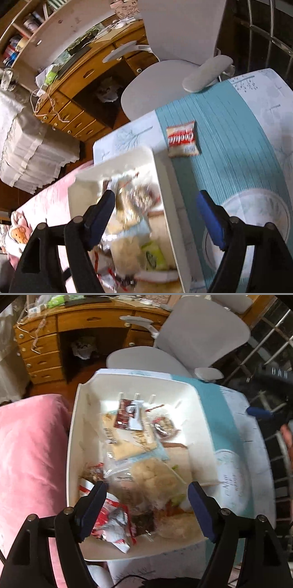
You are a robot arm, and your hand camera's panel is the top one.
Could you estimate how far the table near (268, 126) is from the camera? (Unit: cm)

22.5 centimetres

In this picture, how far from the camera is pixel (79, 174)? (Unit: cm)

30.6 centimetres

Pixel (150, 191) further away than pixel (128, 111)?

no

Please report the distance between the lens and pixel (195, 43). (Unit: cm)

43.4 centimetres

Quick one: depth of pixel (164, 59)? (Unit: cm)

71.7 centimetres

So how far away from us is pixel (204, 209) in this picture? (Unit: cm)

8.5 centimetres

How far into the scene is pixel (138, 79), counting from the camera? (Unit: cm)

75.0 centimetres

